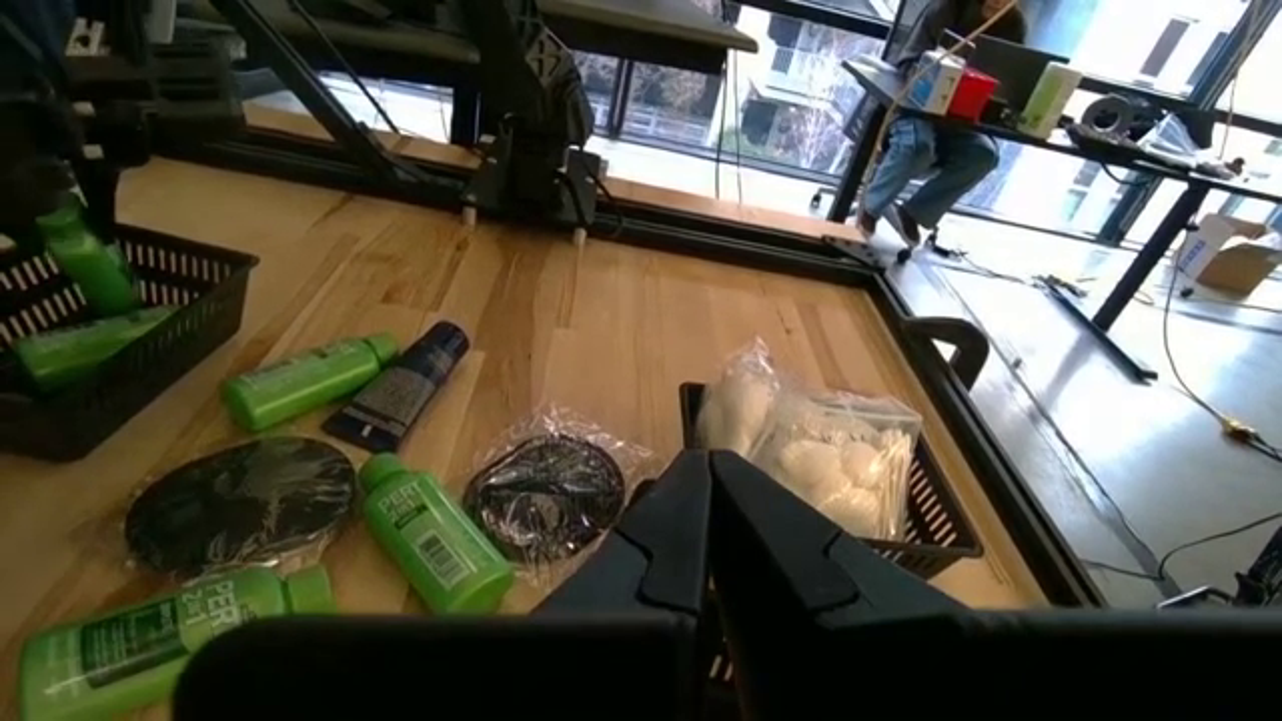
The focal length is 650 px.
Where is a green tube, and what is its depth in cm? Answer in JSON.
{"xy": [287, 389], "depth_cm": 36.3}
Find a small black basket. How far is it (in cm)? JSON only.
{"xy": [193, 277], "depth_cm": 40.9}
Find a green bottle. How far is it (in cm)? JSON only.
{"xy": [455, 569], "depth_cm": 29.2}
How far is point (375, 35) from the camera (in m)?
0.870
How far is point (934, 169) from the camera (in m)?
2.801
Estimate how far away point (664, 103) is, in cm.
340.7
